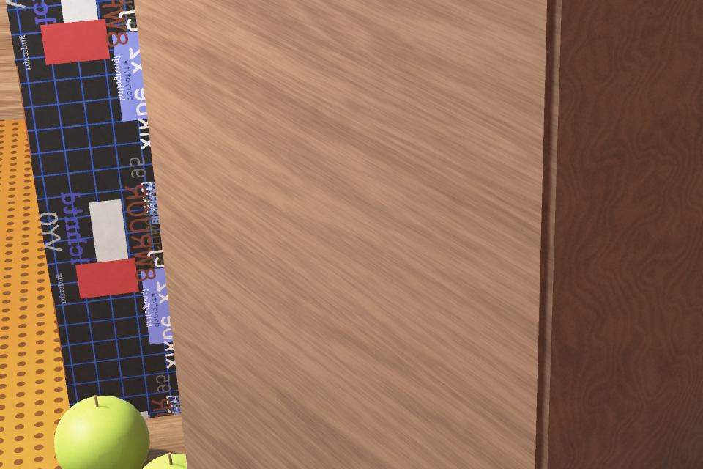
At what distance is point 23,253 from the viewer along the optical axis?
3064 millimetres

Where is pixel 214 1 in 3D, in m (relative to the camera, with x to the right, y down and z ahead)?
(-0.077, -0.132, 0.845)

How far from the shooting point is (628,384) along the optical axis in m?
0.73

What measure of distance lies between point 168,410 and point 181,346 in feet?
1.94

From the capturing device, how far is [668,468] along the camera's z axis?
780mm

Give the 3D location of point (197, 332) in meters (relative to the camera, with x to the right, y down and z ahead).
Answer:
(-0.105, 0.066, 1.013)

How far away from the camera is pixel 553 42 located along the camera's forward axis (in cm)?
61.7

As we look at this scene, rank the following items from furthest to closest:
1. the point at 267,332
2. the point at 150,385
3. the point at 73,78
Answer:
the point at 150,385, the point at 73,78, the point at 267,332

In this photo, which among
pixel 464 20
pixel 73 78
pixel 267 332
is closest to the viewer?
pixel 464 20

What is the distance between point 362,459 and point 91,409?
16.01 inches

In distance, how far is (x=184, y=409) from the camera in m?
1.08

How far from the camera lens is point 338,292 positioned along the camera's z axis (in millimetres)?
830

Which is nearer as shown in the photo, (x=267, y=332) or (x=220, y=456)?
(x=267, y=332)

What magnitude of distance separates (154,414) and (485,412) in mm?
927

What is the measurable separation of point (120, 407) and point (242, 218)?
37.2 centimetres

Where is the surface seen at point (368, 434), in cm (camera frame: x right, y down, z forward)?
(1.0, 11.5, 85.3)

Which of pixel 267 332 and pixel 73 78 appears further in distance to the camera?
pixel 73 78

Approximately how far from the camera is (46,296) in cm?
290.7

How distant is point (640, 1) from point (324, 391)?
345mm

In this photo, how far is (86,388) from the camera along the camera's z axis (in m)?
1.59

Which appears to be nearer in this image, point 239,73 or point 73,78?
point 239,73

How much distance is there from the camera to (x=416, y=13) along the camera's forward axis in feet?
2.25

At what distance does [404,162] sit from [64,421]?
578 mm
